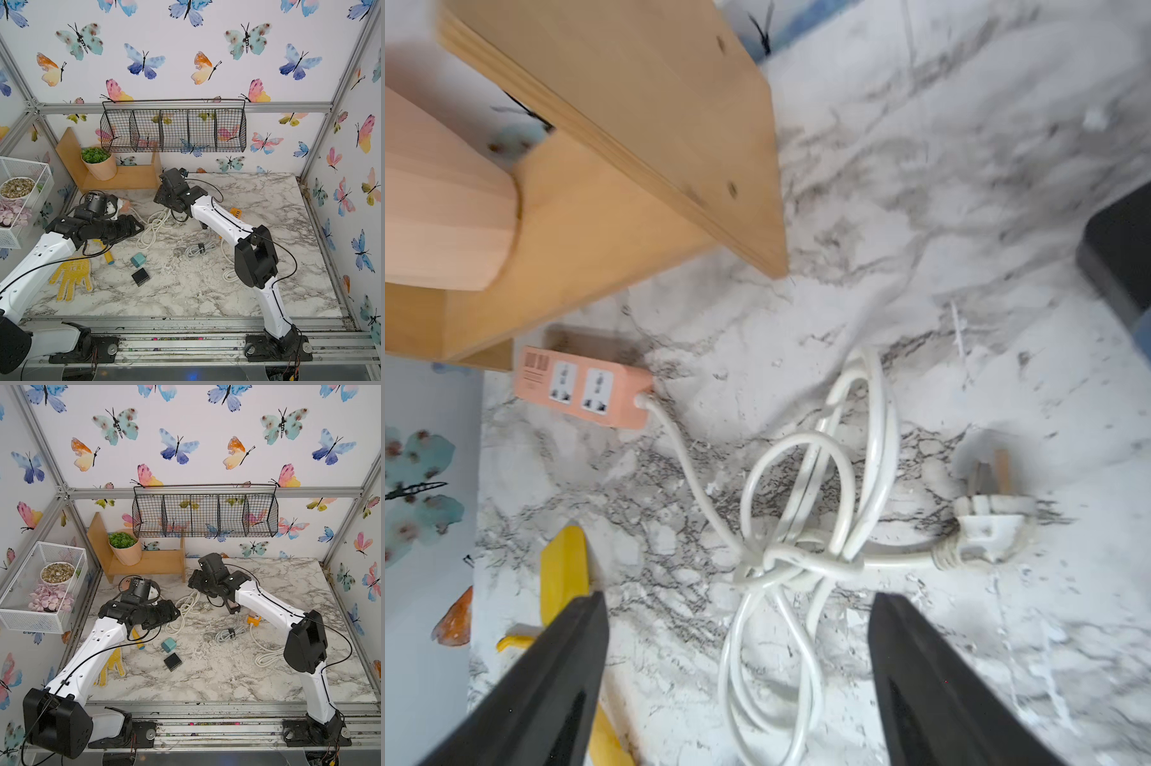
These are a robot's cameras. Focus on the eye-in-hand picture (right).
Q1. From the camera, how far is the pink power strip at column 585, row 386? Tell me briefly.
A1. Around 36.2 centimetres.

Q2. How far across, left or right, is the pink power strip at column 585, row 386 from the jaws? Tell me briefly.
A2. Estimate: 12.1 centimetres to the left.

